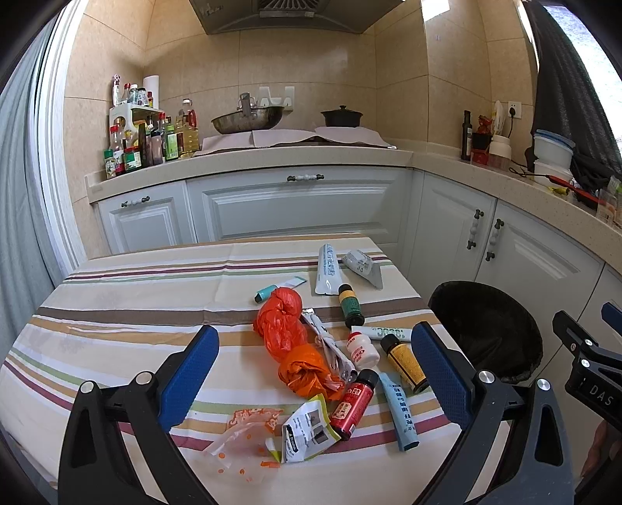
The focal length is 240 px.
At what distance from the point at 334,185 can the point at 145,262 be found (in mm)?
625

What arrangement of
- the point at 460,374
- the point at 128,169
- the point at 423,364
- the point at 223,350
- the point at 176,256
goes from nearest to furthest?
the point at 460,374
the point at 423,364
the point at 223,350
the point at 176,256
the point at 128,169

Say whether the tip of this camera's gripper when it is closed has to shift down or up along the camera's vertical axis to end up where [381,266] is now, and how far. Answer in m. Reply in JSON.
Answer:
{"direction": "up", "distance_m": 0.025}

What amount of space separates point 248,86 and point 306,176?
771 mm

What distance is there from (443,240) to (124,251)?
1.158 m

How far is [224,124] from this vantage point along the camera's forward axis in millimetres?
794

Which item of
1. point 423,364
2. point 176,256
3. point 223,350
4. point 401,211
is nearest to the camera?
point 423,364

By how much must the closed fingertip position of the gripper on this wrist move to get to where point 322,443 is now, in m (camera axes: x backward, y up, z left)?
(-0.009, -0.102, -0.006)

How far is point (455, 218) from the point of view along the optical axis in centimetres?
64.6

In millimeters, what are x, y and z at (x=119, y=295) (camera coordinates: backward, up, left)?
(-316, -62, 348)

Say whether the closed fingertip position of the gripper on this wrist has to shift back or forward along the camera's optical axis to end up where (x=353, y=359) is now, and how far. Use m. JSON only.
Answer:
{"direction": "forward", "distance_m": 0.088}

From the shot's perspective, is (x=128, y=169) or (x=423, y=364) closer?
(x=423, y=364)

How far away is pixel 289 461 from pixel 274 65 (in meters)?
1.462

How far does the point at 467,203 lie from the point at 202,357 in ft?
2.399

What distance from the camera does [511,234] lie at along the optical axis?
0.442 metres

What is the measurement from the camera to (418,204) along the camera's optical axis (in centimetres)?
83.1

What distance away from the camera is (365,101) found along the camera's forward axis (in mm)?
1133

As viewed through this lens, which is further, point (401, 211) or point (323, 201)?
point (401, 211)

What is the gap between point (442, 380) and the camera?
0.245 ft

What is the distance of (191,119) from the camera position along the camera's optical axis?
32.10 inches

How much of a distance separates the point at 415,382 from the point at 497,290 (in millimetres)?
413

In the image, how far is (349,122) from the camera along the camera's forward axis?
3.004 ft

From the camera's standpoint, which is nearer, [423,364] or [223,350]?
[423,364]

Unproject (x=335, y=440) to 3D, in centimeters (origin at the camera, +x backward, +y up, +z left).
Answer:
(-13.9, -13.3, -1.5)

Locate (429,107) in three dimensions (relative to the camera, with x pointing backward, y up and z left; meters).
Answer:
(-0.753, 0.638, -0.479)

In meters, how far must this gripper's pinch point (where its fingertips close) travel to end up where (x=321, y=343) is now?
0.129

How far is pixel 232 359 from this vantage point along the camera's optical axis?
23.3 centimetres
